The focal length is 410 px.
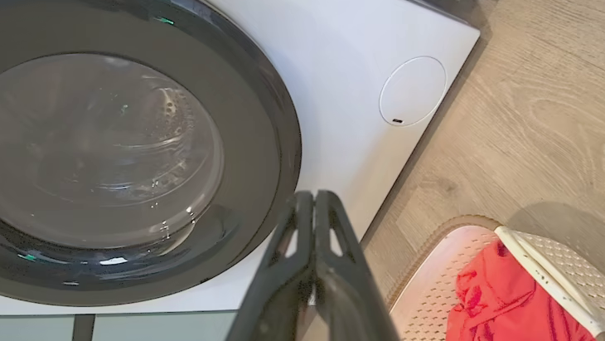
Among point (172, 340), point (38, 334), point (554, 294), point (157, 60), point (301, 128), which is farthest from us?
point (172, 340)

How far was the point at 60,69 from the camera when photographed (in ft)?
1.48

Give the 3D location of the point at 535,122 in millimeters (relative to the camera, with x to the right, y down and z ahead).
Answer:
(302, -62, 518)

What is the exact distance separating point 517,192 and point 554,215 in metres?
0.06

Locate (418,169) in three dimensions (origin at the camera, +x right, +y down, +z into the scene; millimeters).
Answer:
(197, -2, 699)

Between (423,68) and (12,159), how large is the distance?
0.56m

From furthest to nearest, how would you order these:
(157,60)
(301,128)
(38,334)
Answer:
(38,334)
(301,128)
(157,60)

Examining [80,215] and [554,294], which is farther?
[80,215]

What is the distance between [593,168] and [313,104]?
0.34m

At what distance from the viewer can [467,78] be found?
0.63 meters

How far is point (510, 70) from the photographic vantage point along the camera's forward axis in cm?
56.0

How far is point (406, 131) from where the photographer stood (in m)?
0.65

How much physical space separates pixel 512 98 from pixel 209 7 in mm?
417

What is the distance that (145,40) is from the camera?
0.42m

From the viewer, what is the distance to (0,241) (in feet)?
1.78

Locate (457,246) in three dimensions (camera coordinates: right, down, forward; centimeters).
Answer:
(16.9, 8.2, 44.9)

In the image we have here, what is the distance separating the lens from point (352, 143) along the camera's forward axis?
0.63 meters

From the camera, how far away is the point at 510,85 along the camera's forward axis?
1.829ft

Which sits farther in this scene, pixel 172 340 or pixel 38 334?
pixel 172 340

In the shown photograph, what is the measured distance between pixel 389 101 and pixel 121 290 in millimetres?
492

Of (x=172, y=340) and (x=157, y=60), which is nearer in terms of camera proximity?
(x=157, y=60)

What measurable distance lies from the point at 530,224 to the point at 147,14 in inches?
20.00

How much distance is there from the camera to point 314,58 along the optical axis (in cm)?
51.9
